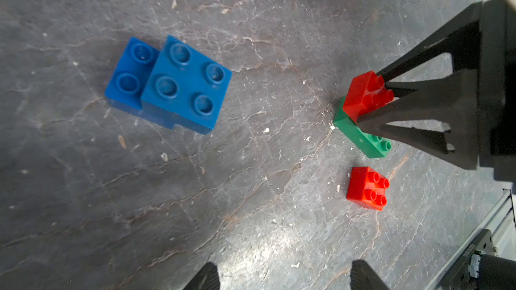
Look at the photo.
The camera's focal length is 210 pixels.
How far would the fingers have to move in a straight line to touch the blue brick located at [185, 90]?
Roughly 3.6in.
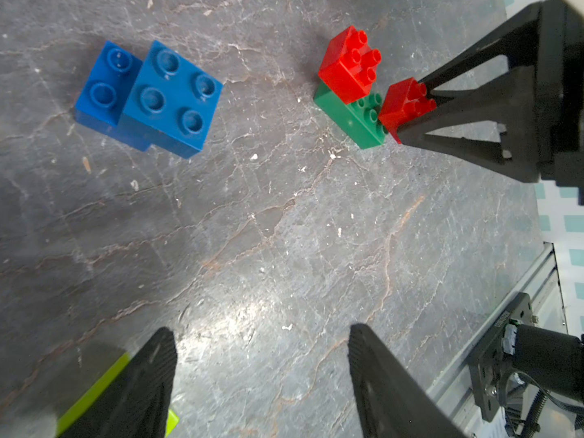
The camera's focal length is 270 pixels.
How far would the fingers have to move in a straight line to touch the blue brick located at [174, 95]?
Roughly 3.7in.
